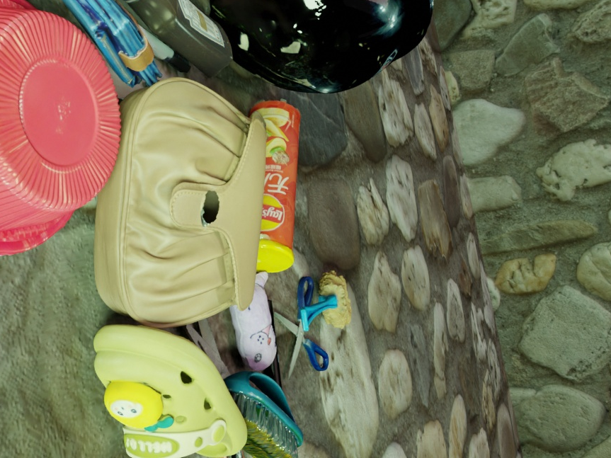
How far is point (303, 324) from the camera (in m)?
0.869
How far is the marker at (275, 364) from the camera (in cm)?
77.3
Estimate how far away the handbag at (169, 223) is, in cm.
54.7
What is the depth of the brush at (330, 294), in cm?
86.3
